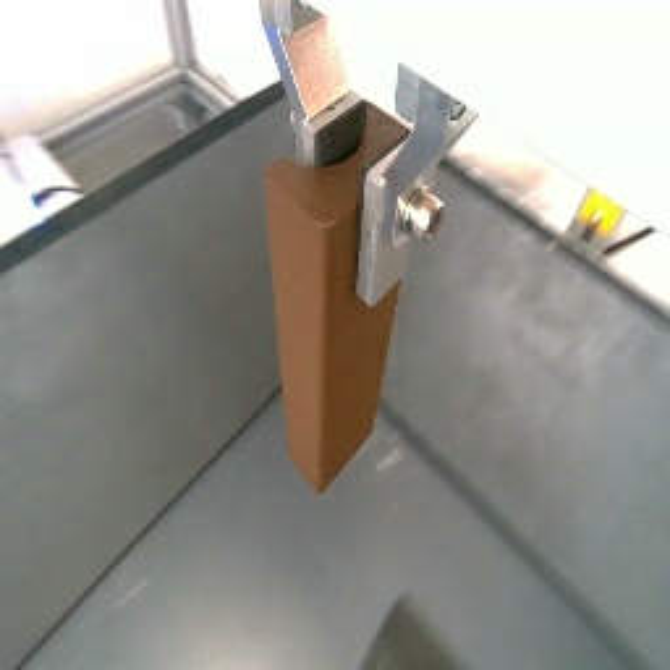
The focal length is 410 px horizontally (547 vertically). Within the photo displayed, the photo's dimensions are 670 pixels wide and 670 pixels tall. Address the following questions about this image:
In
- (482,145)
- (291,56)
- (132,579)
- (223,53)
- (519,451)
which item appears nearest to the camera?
(291,56)

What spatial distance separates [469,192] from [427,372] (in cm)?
15.2

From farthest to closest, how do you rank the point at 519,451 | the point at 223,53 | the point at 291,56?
the point at 223,53, the point at 519,451, the point at 291,56

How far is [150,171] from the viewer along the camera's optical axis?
0.386 m

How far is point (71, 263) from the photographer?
0.351m

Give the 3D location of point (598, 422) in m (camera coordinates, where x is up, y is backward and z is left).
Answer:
(-0.059, -0.376, -0.251)

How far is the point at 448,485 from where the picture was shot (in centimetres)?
43.7

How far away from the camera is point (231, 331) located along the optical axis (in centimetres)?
43.6

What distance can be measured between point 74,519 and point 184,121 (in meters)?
0.629

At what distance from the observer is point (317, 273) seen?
0.438 feet

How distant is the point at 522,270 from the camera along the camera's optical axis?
41.2 cm

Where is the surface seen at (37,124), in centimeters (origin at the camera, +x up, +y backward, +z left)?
(28.2, -71.4, 50.9)

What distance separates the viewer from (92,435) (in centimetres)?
36.3

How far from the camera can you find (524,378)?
0.406 m

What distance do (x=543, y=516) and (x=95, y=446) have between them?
16.62 inches

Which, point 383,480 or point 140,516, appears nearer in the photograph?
point 140,516

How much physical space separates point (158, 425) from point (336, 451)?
24.1 cm

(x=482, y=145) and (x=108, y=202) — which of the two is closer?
(x=108, y=202)

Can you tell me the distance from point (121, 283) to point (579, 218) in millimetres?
480

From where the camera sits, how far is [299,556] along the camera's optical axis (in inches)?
15.54

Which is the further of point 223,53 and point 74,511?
point 223,53

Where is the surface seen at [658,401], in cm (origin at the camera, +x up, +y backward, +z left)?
(-4.2, -35.7, -29.1)

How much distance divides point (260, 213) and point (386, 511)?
0.900ft
